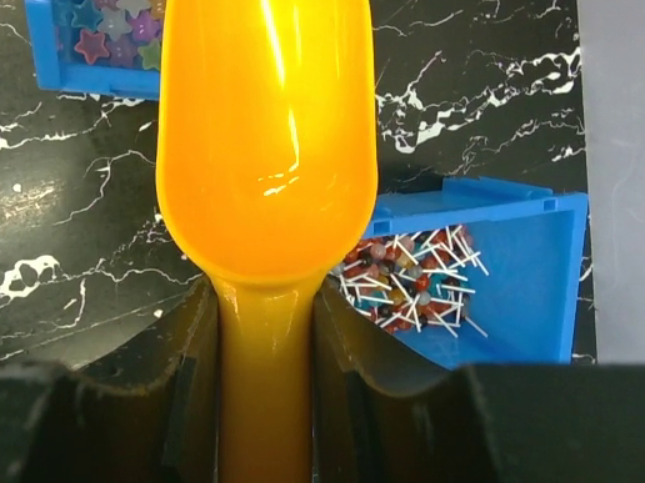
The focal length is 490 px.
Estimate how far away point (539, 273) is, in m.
0.384
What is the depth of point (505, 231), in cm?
41.0
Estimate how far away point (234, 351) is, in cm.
11.5
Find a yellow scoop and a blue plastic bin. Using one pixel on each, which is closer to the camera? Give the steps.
Yellow scoop: at (268, 167), depth ≈ 11.9 cm
Blue plastic bin: at (529, 230), depth ≈ 38.7 cm
Compare the depths: 11.9 < 38.7
Closer: yellow scoop
